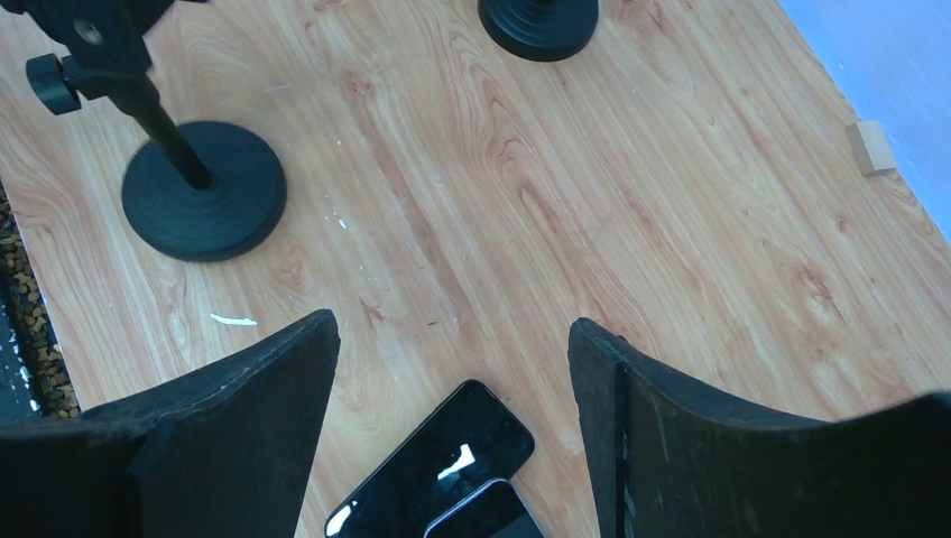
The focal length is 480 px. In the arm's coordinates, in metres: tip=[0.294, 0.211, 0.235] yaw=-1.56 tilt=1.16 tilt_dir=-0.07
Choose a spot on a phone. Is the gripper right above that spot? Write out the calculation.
Phone: pixel (432, 462)
Spot straight below the gripper: (418, 371)
Gap right in the picture: about 0.011 m
Gap up in the picture: about -0.063 m
Picture right, in the arm's axes = (cos(yaw), sin(yaw)) = (cos(-1.56), sin(-1.56)) = (0.011, -1.000)
Picture up, in the arm's axes = (-sin(yaw), cos(yaw)) = (1.000, 0.011)
Move = gap right * picture right + gap up * picture up = 0.011 * (0.011, -1.000) + (-0.063) * (1.000, 0.011) = (-0.063, -0.012) m
Target = tip + move = (0.294, 0.211) + (-0.063, -0.012) = (0.231, 0.199) m
Length of the move = sqrt((-0.063)^2 + (-0.012)^2) = 0.064 m
Lined up (within 0.02 m)? 0.064 >= 0.02, so no
